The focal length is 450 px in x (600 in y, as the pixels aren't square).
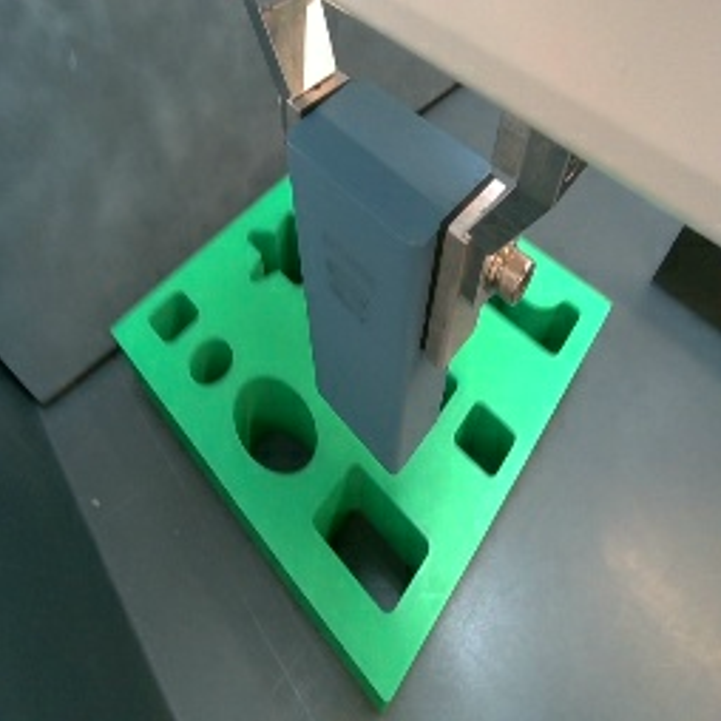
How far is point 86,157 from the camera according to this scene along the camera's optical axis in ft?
1.013

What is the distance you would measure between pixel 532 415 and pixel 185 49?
0.319 meters

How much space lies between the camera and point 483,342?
0.277 meters

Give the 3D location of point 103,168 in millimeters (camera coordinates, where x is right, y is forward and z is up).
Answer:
(-185, 315, 104)

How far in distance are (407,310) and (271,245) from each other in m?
0.222

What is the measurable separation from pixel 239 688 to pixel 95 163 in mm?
280

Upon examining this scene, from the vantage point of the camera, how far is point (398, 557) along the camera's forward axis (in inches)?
10.43

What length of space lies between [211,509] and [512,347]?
0.203 meters

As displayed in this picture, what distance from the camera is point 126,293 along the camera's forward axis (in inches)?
12.96

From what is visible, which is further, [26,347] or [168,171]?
[168,171]

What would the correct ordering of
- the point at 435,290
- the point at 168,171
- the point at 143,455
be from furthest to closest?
the point at 168,171 → the point at 143,455 → the point at 435,290

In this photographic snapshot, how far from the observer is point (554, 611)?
255mm

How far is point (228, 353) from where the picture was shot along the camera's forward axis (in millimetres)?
281

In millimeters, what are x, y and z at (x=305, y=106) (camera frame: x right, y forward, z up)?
(-16, 131, 56)

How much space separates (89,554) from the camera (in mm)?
256

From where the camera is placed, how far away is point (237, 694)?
9.23 inches

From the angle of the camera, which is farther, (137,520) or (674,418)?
(674,418)
